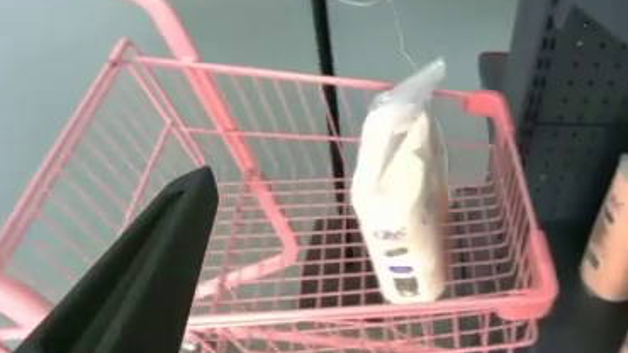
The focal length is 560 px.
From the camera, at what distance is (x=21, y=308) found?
411 millimetres

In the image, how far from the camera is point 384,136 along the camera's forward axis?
0.532 meters

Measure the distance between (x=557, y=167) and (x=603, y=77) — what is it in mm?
136

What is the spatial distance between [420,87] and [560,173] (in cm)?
27.3

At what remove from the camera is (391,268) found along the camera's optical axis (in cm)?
55.2

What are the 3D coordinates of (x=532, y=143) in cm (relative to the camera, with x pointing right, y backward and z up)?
(27.2, -67.1, 4.2)

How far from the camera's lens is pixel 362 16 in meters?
2.234

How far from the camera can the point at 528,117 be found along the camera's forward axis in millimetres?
654

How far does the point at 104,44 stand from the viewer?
7.149 feet

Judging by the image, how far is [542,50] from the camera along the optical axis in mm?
607

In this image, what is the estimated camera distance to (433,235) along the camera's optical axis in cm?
53.4

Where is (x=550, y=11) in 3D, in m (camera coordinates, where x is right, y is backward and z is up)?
(0.254, -0.582, 0.179)

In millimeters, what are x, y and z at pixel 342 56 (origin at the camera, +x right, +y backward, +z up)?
(105, -2041, 428)

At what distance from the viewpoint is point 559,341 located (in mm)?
602
